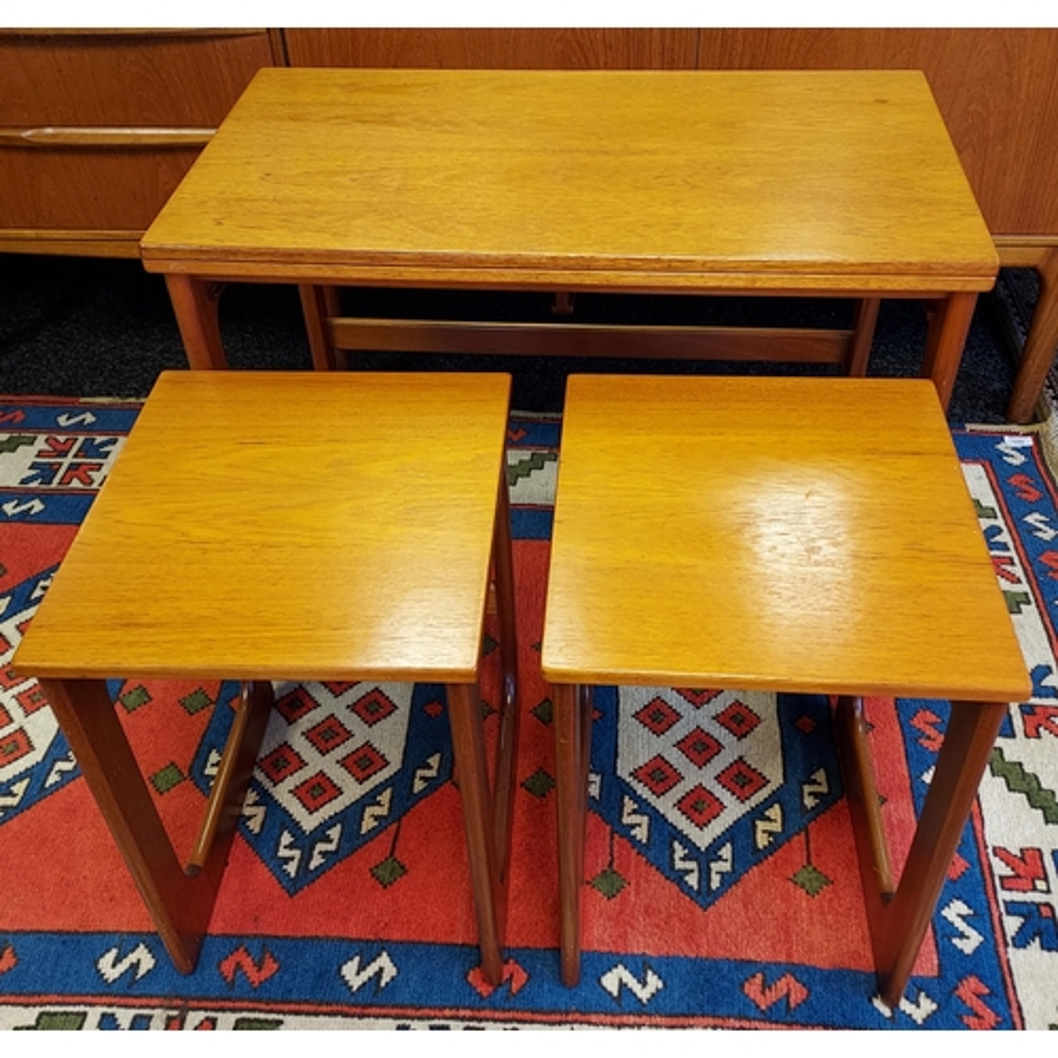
Between the smaller side table at [779, 589] and the rectangular coffee table at [580, 204], which is at greater depth?
The farther one is the rectangular coffee table.
how far is the rectangular coffee table at [580, 204] from the spot at pixel [447, 455] in real life
Around 0.29 meters, point to point.
In this image, which is closer: the spot at pixel [1048, 159] or the spot at pixel [593, 519]?
Should be the spot at pixel [593, 519].
Depth reading at the spot at pixel [447, 455]?
The depth is 1.50 meters.
Please determine how far apart the smaller side table at [779, 589] and the spot at pixel [1048, 159] are.
Close to 0.90 meters.
